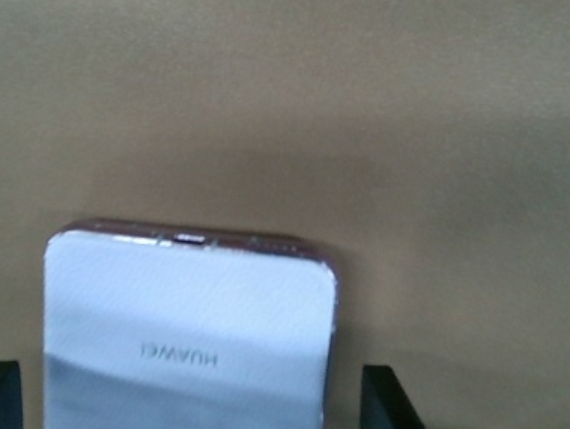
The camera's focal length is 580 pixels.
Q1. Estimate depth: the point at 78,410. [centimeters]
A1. 15.3 cm

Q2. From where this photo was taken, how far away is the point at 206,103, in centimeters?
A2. 14.7 cm

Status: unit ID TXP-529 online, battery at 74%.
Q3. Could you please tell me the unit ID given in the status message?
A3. The unit ID is TXP-529.

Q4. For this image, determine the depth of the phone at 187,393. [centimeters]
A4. 15.1 cm

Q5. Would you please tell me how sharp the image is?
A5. The image is rather soft and grainy, with slight blur.

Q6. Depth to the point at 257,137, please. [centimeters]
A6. 14.9 cm

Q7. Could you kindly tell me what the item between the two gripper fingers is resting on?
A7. A plain brown surface

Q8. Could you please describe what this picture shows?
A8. A white Huawei phone lies face down on a plain brown surface, with two dark gripper fingertips visible at the bottom of the view.

